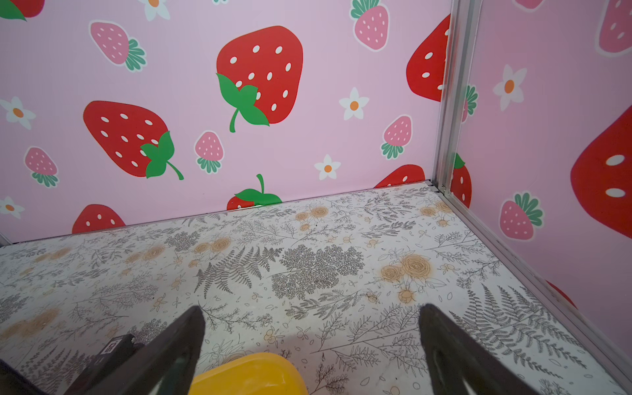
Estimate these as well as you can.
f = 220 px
(1) Gripper needs to face the yellow tray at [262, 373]. What's the shift across and up/down?
(1) 46 millimetres left; 153 millimetres down
(2) 46 millimetres left; 153 millimetres up
(3) 46 millimetres right; 153 millimetres up
(4) 46 millimetres right; 153 millimetres down
Solution: 1
(2) find the forward offset of the yellow tray from the fingertips along the gripper's axis
(1) 26 millimetres
(2) 55 millimetres
Solution: 2
